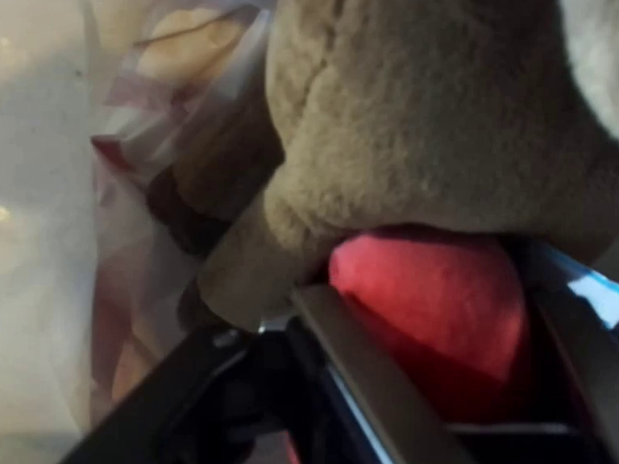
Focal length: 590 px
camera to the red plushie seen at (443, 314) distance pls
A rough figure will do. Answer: 11 cm
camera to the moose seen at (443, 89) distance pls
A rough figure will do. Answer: 9 cm
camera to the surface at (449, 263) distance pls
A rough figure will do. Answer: 11 cm
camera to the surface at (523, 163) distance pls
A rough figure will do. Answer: 10 cm
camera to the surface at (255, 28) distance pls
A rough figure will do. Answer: 16 cm
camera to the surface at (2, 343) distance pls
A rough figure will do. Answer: 14 cm
